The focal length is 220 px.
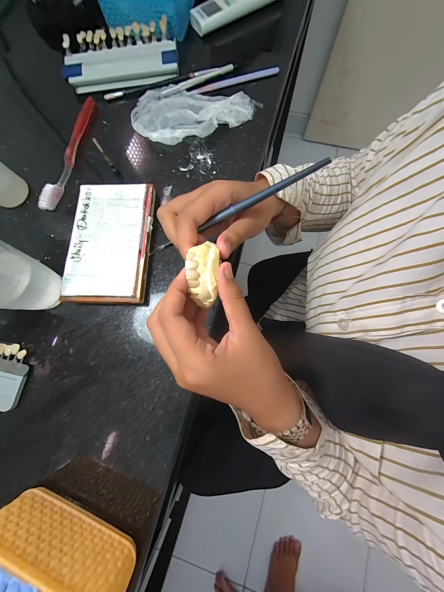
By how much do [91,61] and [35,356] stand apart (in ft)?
1.41

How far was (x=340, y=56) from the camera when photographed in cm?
81.0

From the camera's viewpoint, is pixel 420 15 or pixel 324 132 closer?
pixel 420 15

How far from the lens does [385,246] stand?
0.624ft

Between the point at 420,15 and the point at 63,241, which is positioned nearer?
the point at 63,241

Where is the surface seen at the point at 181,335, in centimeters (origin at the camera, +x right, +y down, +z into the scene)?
(-2.6, 2.6, 14.0)

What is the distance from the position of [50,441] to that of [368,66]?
57.06 inches

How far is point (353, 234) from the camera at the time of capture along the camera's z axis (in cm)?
21.4

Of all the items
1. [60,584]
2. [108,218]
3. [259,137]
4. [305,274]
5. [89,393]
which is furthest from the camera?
[305,274]

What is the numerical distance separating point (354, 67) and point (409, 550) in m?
1.34

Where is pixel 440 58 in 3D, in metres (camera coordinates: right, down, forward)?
(0.867, -0.943, 0.858)

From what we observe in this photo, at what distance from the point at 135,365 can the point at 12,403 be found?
0.14 metres

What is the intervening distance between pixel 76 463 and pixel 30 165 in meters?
0.61

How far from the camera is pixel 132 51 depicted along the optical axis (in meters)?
0.33

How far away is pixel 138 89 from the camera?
329 mm

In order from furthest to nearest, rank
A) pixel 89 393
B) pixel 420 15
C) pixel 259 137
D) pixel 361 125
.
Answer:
pixel 361 125 → pixel 420 15 → pixel 259 137 → pixel 89 393

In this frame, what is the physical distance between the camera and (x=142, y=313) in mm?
254

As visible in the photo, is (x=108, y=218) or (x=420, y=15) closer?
(x=108, y=218)

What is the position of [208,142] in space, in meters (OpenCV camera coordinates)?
(-0.018, -0.215, 0.303)

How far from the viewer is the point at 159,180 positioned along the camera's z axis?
11.60 inches

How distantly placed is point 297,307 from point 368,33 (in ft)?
3.53

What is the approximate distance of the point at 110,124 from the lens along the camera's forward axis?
12.77 inches

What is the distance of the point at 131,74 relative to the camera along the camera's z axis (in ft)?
1.07
